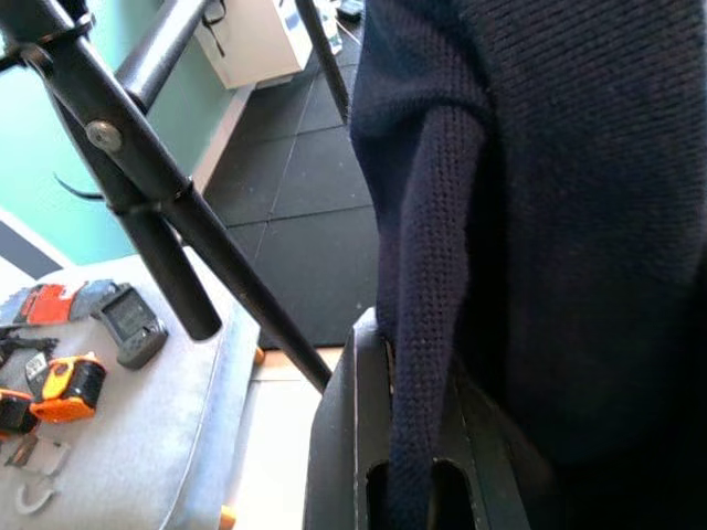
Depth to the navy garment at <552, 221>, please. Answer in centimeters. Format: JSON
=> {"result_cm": 6.7}
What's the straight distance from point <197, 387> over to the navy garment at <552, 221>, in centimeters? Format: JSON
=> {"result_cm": 73.7}
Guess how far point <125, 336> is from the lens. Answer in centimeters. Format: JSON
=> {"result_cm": 76.2}
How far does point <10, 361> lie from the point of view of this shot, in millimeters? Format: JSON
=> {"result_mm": 843}
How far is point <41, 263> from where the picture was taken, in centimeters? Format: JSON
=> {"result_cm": 104.9}
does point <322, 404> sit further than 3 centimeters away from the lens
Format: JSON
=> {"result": true}
